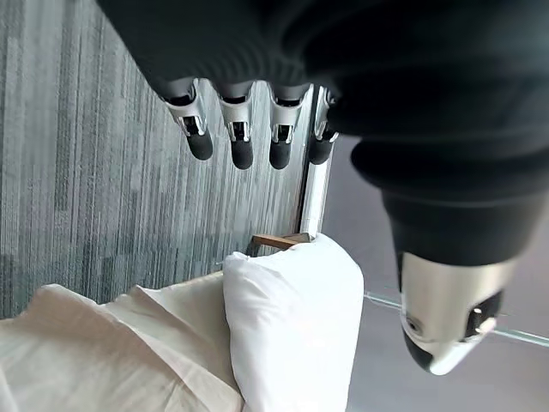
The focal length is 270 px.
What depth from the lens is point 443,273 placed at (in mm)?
86

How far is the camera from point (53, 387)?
9.34 inches

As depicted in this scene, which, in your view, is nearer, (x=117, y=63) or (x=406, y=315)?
(x=406, y=315)

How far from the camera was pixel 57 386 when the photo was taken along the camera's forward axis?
9.41 inches

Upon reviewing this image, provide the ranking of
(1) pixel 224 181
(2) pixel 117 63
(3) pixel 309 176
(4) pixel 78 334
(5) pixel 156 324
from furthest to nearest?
(3) pixel 309 176 → (1) pixel 224 181 → (2) pixel 117 63 → (5) pixel 156 324 → (4) pixel 78 334

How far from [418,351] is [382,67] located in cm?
11.4

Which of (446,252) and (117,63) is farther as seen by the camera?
(117,63)

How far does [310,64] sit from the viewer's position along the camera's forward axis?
6.4cm

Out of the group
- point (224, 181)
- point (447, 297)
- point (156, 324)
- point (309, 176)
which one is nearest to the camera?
point (447, 297)

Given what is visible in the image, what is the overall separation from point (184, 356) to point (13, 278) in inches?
20.80

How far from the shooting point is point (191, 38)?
0.217ft

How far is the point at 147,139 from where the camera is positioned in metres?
0.799

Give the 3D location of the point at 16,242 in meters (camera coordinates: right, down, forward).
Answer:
(-0.564, 0.047, 0.573)

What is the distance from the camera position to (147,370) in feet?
0.946

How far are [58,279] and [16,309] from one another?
96mm

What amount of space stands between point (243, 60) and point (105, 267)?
84.4 centimetres

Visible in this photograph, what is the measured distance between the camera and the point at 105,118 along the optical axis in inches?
27.84

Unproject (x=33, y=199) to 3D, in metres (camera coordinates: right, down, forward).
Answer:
(-0.541, -0.046, 0.588)

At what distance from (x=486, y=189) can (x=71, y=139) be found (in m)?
0.824

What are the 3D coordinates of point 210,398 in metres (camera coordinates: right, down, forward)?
(-0.077, 0.199, 0.300)

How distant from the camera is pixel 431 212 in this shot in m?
0.075

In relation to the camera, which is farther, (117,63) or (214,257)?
(214,257)
